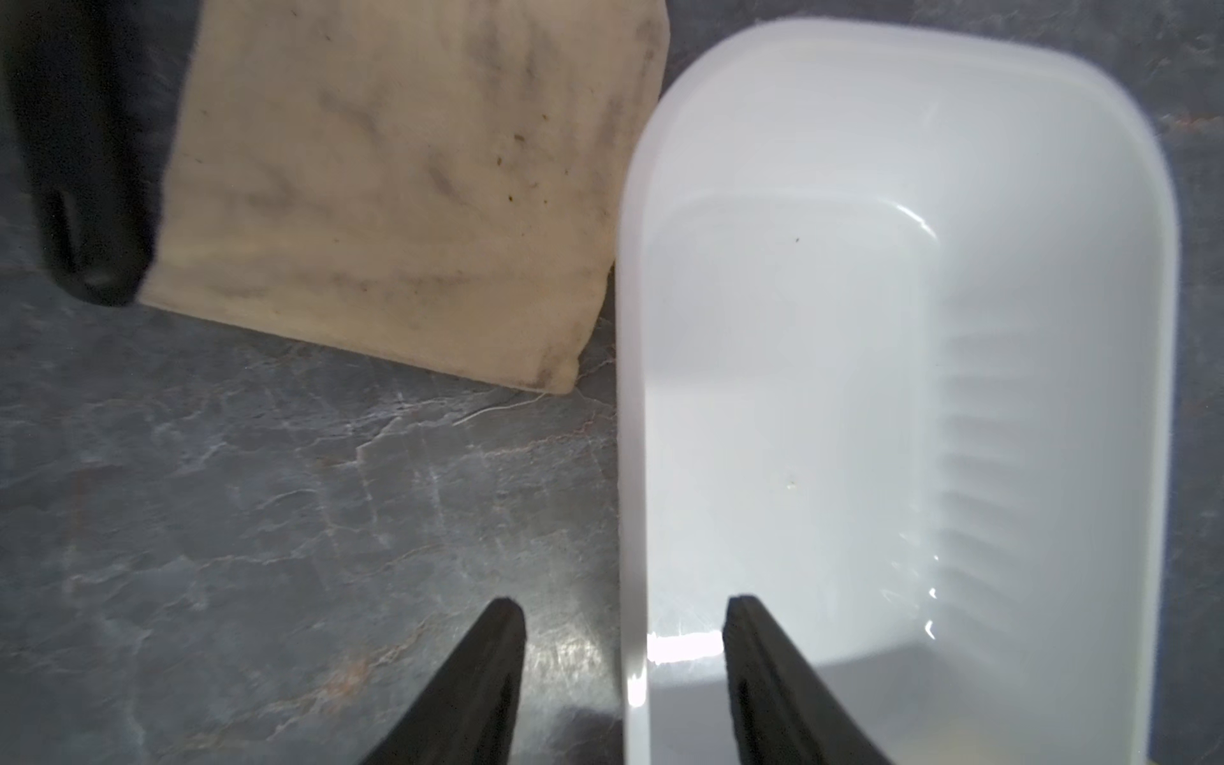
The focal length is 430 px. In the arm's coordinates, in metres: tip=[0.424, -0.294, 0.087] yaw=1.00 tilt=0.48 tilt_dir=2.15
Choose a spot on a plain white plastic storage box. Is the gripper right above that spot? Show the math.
Plain white plastic storage box: pixel (899, 264)
Going straight down, the gripper lands at: (578, 516)
Error right in the image: about 0.128 m
Error up in the image: about 0.091 m
Image right, in the arm's axes = (cos(yaw), sin(yaw)) = (cos(1.00), sin(1.00)) = (0.540, 0.841)
Image up, in the arm's axes = (-sin(yaw), cos(yaw)) = (-0.841, 0.540)
Move = error right * image right + error up * image up = 0.128 * (0.540, 0.841) + 0.091 * (-0.841, 0.540) = (-0.007, 0.157) m
New position = tip + move = (0.424, -0.294) + (-0.007, 0.157) = (0.417, -0.137) m
Length of the move = sqrt((-0.007)^2 + 0.157^2) = 0.157 m
Lined up (within 0.02 m)? 0.157 >= 0.02, so no
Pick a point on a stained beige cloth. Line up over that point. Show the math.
Stained beige cloth: pixel (405, 141)
Going straight down, the gripper lands at: (578, 516)
Error right in the image: about -0.055 m
Error up in the image: about 0.119 m
Image right, in the arm's axes = (cos(yaw), sin(yaw)) = (cos(1.00), sin(1.00)) = (0.540, 0.841)
Image up, in the arm's axes = (-sin(yaw), cos(yaw)) = (-0.841, 0.540)
Move = error right * image right + error up * image up = -0.055 * (0.540, 0.841) + 0.119 * (-0.841, 0.540) = (-0.130, 0.018) m
New position = tip + move = (0.424, -0.294) + (-0.130, 0.018) = (0.294, -0.276) m
Length of the move = sqrt((-0.130)^2 + 0.018^2) = 0.131 m
Lined up to begin with (within 0.02 m)? 0.131 >= 0.02, so no
